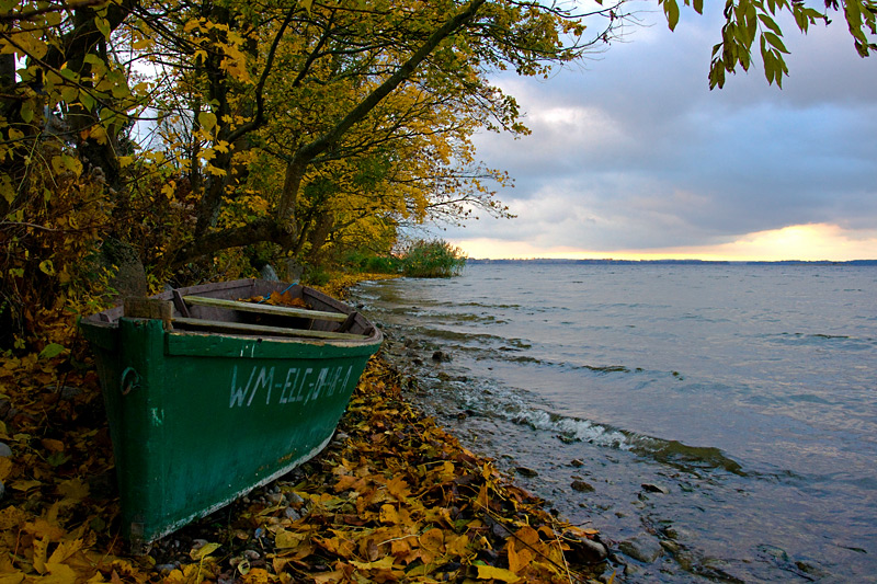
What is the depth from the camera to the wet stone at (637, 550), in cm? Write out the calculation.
Edges: (624, 539), (659, 556)
True size across the view ≈ 27.3 cm
Size in pixels = √((659 - 624)² + (556 - 539)²) = 39 px
Focal length ≈ 520 px
Distance from the camera = focal length · true size / size in pixels = 520 · 27.3 / 39 = 364.0 cm
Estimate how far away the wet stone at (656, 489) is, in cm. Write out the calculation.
Edges: (641, 487), (667, 490)
True size across the view ≈ 23.5 cm
Size in pixels = √((667 - 641)² + (490 - 487)²) = 26 px
Distance from the camera = focal length · true size / size in pixels = 520 · 23.5 / 26 = 470.0 cm
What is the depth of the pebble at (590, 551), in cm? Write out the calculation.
Edges: (572, 552), (607, 552)
True size across the view ≈ 23.5 cm
Size in pixels = 607 - 572 = 35 px
Distance from the camera = focal length · true size / size in pixels = 520 · 23.5 / 35 = 349.1 cm
